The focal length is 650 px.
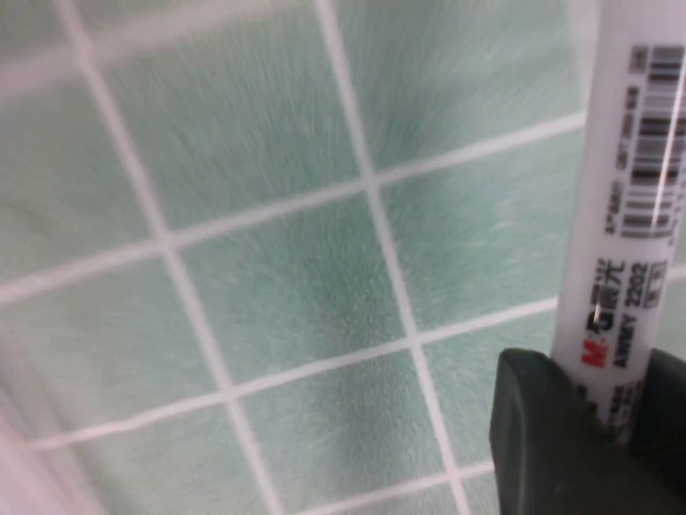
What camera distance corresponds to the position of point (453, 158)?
14.3 cm

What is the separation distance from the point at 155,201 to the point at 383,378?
0.227 ft

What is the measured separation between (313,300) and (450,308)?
3.3cm

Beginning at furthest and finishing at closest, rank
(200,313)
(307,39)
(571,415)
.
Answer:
(200,313)
(307,39)
(571,415)

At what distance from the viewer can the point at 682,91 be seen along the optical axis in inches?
3.53

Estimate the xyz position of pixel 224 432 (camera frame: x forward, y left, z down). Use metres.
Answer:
(0.168, 0.029, 0.043)

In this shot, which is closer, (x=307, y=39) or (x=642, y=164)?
(x=642, y=164)

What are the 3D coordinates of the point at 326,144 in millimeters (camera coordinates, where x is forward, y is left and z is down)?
(142, 2, -27)

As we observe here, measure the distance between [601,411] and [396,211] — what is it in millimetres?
63

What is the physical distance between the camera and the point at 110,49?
0.14 metres

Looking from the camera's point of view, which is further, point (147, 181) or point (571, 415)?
point (147, 181)

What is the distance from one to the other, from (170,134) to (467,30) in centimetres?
6.6

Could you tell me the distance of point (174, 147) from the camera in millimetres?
143

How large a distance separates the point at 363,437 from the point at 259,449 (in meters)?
0.03

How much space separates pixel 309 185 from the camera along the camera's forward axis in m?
0.14

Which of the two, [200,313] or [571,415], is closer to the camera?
[571,415]

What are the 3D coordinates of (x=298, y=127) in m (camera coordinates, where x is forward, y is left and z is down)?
(0.140, 0.008, -0.030)

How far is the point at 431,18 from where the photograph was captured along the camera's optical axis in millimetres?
132

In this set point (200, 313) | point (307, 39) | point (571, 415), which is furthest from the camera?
point (200, 313)

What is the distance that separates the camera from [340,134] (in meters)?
0.14

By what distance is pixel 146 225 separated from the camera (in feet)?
0.49

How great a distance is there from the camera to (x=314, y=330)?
15.8cm

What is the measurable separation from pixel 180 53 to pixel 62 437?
0.10m
